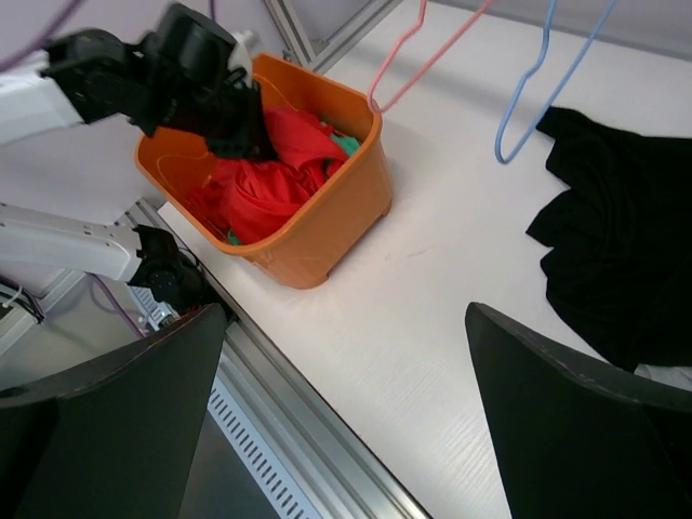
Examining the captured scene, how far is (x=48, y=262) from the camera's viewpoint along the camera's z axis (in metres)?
0.500

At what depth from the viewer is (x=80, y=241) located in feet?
1.678

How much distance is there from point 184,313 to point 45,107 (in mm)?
363

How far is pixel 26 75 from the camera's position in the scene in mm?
376

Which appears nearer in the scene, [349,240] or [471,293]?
[471,293]

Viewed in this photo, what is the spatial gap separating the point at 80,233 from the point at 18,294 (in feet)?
1.365

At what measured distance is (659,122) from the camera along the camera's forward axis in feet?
1.905

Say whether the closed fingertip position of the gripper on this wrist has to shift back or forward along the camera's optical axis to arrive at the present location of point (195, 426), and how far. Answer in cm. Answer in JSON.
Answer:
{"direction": "back", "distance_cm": 2.6}

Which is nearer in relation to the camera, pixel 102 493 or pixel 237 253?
pixel 102 493

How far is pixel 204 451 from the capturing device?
0.576 meters

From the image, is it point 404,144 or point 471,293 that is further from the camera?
point 404,144

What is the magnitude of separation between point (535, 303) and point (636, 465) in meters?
0.497

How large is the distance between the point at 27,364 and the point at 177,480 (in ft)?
2.848

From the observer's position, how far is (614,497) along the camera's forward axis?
70 millimetres

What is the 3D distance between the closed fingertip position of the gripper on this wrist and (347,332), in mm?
444

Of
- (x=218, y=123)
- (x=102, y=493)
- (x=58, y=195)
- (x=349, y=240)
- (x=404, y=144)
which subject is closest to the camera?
(x=102, y=493)

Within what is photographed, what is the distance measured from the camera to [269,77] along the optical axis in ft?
2.371

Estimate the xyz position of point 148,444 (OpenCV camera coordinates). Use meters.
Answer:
(-0.045, 0.041, 0.096)

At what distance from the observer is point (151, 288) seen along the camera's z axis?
60.1cm

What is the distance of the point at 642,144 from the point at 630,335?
285 mm

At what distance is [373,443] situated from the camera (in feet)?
1.664

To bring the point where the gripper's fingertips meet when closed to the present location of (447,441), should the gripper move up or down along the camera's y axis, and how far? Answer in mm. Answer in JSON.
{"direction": "down", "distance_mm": 186}

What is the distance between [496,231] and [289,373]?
349mm

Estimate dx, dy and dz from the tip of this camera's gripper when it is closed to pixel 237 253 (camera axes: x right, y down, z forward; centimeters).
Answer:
(-12.8, -3.1, 34.8)

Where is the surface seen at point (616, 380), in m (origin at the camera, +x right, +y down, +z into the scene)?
(0.053, 0.023, 0.082)

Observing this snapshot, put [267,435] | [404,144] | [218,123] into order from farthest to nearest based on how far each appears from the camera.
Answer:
[404,144], [267,435], [218,123]

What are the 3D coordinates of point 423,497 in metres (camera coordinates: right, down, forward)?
(0.084, 0.258, 0.464)
